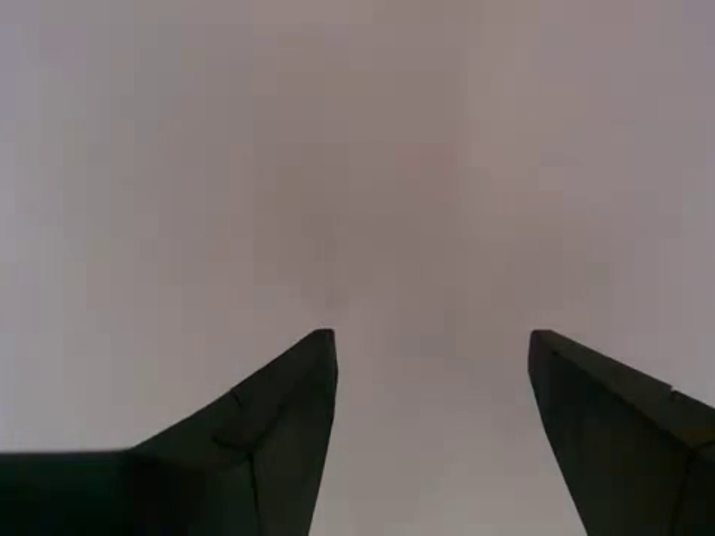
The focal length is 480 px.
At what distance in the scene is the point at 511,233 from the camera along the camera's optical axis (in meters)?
0.112

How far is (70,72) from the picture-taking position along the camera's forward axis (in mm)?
105

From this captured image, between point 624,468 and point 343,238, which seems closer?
point 624,468

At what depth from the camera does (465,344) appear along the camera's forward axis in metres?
0.121

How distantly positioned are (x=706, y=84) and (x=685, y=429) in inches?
3.26

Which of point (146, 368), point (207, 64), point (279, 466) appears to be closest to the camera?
point (279, 466)

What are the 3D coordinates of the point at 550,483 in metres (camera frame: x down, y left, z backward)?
(0.061, -0.055, -0.132)

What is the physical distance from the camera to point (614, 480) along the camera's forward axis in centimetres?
7.0

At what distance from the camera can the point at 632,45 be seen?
10.0 cm

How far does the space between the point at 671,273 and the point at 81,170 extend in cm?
14.1

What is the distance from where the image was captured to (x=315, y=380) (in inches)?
3.23

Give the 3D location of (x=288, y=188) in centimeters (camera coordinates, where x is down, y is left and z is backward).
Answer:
(-1.8, 1.5, -11.1)

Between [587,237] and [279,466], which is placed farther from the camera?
[587,237]

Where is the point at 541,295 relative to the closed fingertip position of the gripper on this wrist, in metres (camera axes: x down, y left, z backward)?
(-0.012, -0.027, -0.008)

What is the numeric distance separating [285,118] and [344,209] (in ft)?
0.077

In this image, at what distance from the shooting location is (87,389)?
0.416ft

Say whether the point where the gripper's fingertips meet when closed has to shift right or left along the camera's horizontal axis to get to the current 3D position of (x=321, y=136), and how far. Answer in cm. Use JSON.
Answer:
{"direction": "left", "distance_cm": 2.7}

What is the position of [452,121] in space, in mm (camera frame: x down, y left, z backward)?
(-32, -21, -106)

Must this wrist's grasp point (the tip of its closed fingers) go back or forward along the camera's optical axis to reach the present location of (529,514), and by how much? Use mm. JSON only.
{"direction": "forward", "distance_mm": 28}

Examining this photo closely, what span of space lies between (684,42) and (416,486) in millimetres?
128

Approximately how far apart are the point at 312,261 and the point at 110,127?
0.171 ft

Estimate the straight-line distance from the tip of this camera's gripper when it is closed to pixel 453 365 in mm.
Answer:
17

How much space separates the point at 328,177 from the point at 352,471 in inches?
3.12

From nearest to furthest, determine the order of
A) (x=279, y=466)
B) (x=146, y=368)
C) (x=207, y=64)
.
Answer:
(x=279, y=466) < (x=207, y=64) < (x=146, y=368)

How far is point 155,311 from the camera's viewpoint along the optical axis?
0.120 m

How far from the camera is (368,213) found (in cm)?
11.2
